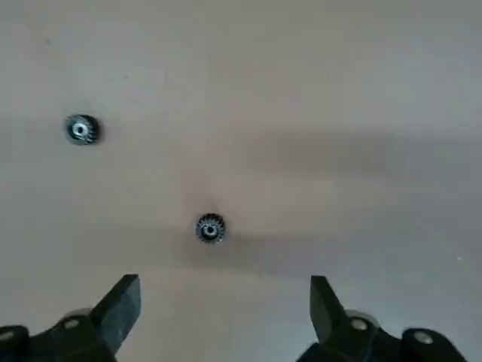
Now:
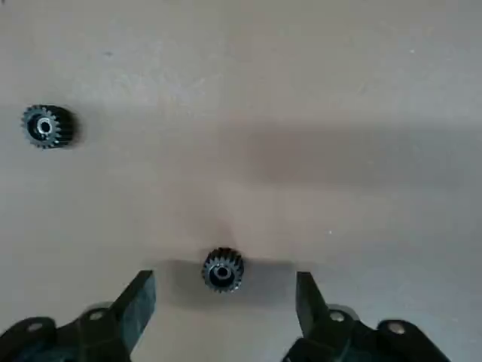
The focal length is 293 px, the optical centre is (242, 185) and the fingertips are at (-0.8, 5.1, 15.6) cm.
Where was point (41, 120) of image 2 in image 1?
[77, 125]
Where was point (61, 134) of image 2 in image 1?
[92, 135]
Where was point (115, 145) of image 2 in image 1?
[130, 144]
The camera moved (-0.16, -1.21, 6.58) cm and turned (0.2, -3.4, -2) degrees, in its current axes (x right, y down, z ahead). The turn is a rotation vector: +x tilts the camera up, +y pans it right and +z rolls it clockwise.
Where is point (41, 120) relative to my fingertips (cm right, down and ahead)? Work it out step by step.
Same point in image 1: (77, 125)
Lens distortion: small
Without the rotation = (77, 125) rotated by (-0.2, 3.4, 2) degrees = (101, 123)
Shift in x = 101 - 41 = 60 px
Pixels from centre = 101 - 242 = -141 px
Depth = (focal length * move right - pixels from centre * move ahead) / shift = (293 * (-0.16) - (-141) * 6.58) / 60 = (-46.88 - (-927.78)) / 60 = 880.9 / 60 = 14.7 cm
Right of the camera = (x - centre x) * depth / focal length = (41 - 242) * 14.7 / 293 = -10.1 cm
Down from the camera = (y - centre y) * depth / focal length = (120 - 185) * 14.7 / 293 = -3.3 cm
From the fingertips = (right, down, depth) - fingertips = (-10.1, -3.3, 14.7) - (-0.8, 5.1, 15.6) = (-9.3, -8.4, -0.9) cm
Would the fingertips close on that exact spot? no
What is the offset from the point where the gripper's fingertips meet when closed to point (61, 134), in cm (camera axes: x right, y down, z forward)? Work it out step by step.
Same point in image 1: (92, 135)
Lens distortion: small
Without the rotation = (92, 135) rotated by (-0.2, 3.4, 2) degrees = (115, 133)
Shift in x = 115 - 61 = 54 px
Pixels from centre = 115 - 242 = -127 px
Depth = (focal length * move right - pixels from centre * move ahead) / shift = (293 * (-0.16) - (-127) * 6.58) / 54 = (-46.88 - (-835.66)) / 54 = 788.78 / 54 = 14.6 cm
Right of the camera = (x - centre x) * depth / focal length = (61 - 242) * 14.6 / 293 = -9.0 cm
Down from the camera = (y - centre y) * depth / focal length = (134 - 185) * 14.6 / 293 = -2.5 cm
From the fingertips = (right, down, depth) - fingertips = (-9.0, -2.5, 14.6) - (-0.8, 5.1, 15.6) = (-8.2, -7.6, -1.0) cm
Would the fingertips close on that exact spot? no
